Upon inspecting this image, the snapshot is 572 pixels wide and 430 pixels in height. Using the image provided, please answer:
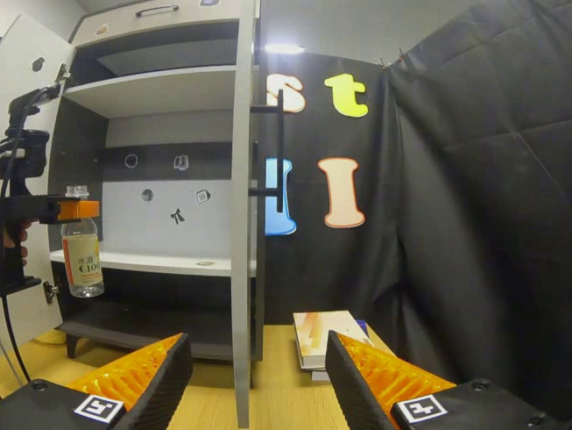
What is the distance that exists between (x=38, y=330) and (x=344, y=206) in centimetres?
111.2

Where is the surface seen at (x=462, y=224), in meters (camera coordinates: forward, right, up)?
(0.826, 0.612, -0.033)

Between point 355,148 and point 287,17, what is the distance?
1024 mm

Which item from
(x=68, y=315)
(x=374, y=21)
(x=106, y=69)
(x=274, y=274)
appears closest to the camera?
(x=68, y=315)

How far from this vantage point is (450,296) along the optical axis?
2.739 ft

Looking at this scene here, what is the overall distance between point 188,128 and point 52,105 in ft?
1.354

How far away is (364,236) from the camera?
111.3cm

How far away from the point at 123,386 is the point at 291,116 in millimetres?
1163

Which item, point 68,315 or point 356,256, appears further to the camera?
point 356,256

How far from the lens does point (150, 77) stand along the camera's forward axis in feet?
1.652

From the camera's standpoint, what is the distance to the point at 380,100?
47.46 inches

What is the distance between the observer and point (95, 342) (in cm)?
62.0

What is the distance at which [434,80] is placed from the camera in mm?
903

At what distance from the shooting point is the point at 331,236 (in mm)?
1082

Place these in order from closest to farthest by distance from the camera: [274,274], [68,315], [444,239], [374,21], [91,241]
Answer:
[91,241] → [68,315] → [444,239] → [274,274] → [374,21]

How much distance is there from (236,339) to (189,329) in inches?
16.86

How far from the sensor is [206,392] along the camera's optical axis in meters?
0.501

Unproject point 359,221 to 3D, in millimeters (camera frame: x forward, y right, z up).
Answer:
(1109, 299, -29)

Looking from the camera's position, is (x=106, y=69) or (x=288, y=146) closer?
(x=106, y=69)

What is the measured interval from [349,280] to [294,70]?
1085 millimetres

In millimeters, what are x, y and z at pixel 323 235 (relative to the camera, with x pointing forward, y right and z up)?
(1076, 146, -90)

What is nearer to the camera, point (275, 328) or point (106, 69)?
point (106, 69)

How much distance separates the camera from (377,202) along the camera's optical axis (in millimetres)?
1140
